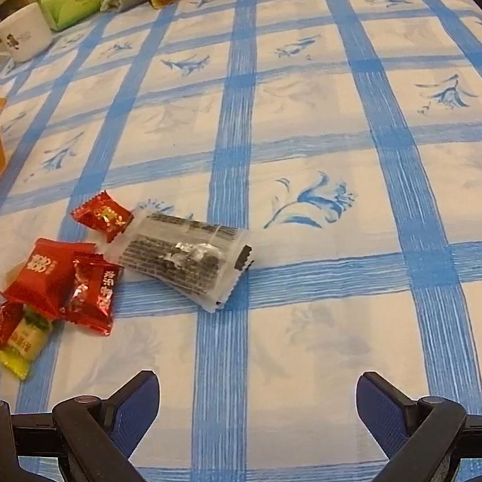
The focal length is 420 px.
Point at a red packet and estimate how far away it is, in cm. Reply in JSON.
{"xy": [100, 214], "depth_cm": 26.8}
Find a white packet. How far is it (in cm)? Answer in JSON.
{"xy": [197, 257], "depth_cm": 22.7}
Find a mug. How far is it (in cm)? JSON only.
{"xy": [21, 35], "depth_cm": 52.2}
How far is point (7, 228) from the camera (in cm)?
31.7
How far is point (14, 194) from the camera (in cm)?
34.2
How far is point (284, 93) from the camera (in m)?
0.332
